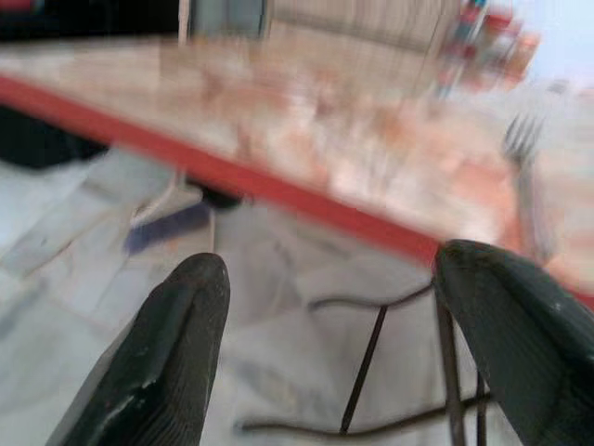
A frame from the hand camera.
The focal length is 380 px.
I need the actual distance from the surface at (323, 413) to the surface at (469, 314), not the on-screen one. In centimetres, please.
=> about 85.8 cm
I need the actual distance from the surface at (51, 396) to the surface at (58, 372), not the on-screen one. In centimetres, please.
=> about 4.8 cm
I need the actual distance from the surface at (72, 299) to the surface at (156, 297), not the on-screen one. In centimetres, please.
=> about 105.5 cm
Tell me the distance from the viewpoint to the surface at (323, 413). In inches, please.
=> about 33.0 in
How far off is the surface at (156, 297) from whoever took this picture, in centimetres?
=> about 7.2 cm
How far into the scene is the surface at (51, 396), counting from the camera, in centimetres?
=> about 79.7 cm
